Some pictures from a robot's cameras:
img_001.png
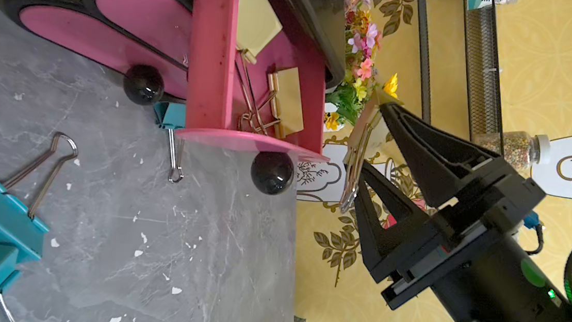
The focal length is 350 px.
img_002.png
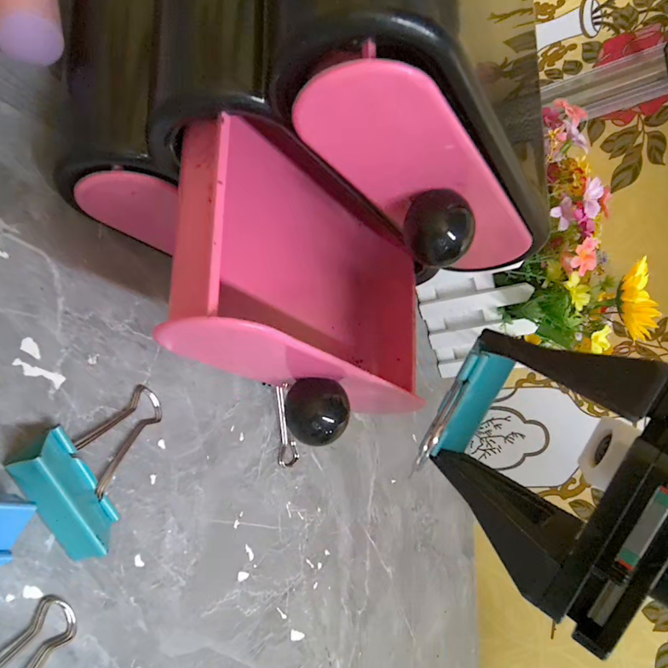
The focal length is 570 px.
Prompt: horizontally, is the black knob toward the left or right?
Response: Right

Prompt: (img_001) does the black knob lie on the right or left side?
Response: Left

